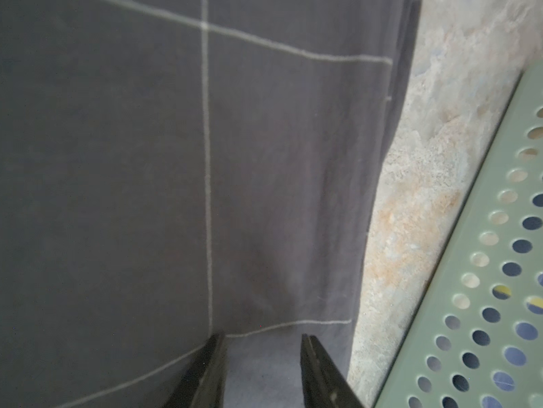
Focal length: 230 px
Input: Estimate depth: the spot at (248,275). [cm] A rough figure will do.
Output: 9cm
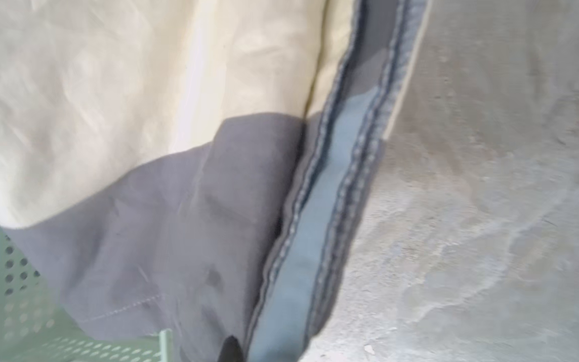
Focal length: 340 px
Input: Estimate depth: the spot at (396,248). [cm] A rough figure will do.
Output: 28cm
